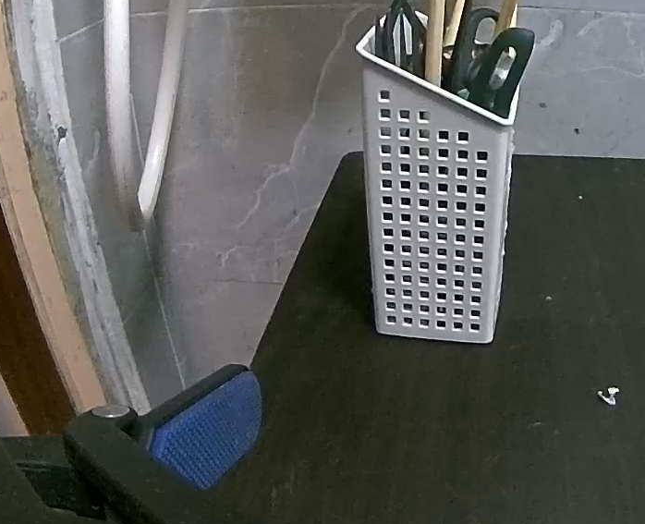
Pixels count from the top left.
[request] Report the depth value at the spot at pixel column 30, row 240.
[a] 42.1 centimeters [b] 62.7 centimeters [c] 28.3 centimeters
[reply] b
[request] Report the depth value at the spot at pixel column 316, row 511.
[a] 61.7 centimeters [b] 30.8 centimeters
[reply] b
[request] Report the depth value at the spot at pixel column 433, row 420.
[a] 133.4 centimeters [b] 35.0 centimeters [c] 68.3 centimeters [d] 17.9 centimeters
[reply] b
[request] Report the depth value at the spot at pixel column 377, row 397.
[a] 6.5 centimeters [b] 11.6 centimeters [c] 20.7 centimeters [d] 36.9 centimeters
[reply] d
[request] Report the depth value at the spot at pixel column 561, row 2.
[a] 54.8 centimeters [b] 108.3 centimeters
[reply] a
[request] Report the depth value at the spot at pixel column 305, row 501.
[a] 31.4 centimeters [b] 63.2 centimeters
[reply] a
